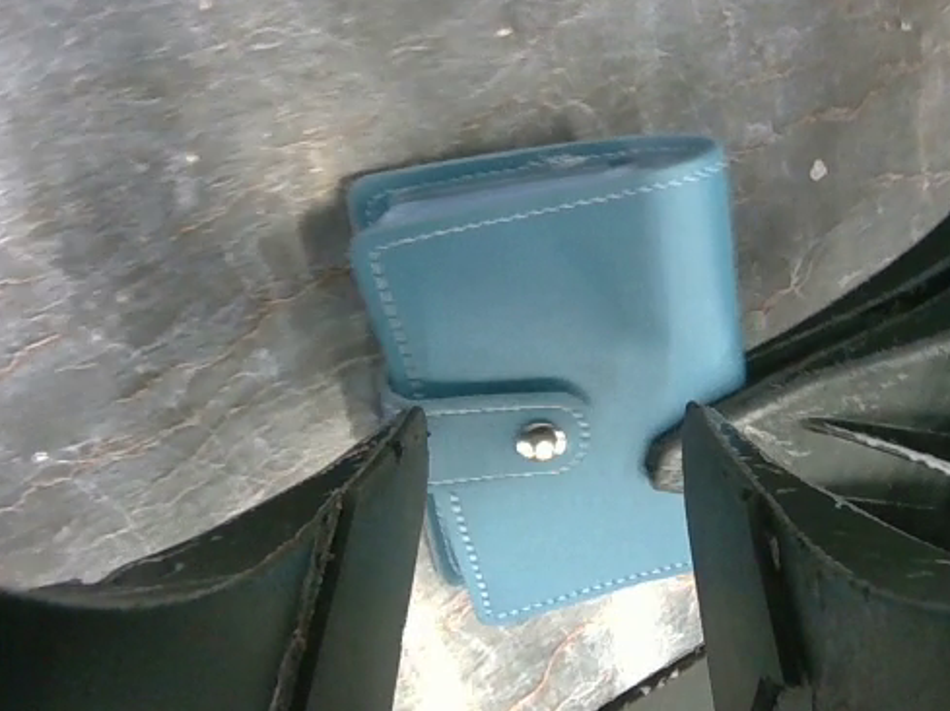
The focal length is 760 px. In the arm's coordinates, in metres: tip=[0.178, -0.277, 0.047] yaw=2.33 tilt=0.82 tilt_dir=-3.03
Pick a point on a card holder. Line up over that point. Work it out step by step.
Card holder: pixel (548, 290)
Spot straight below the gripper: (529, 419)
Offset right in the image ≈ 0.003 m
Offset up in the image ≈ 0.028 m
Image right, in the arm's axes = (cos(yaw), sin(yaw)) = (cos(2.33), sin(2.33)) = (-0.688, 0.725)
Image up, in the arm's axes = (-sin(yaw), cos(yaw)) = (-0.725, -0.688)
Move = offset right * image right + offset up * image up = 0.003 * (-0.688, 0.725) + 0.028 * (-0.725, -0.688) = (-0.022, -0.017) m
Target = tip + move = (0.178, -0.277) + (-0.022, -0.017) = (0.156, -0.294) m
Distance to move = sqrt((-0.022)^2 + (-0.017)^2) = 0.028 m
Lined up already (within 0.02 m)? 0.028 >= 0.02, so no
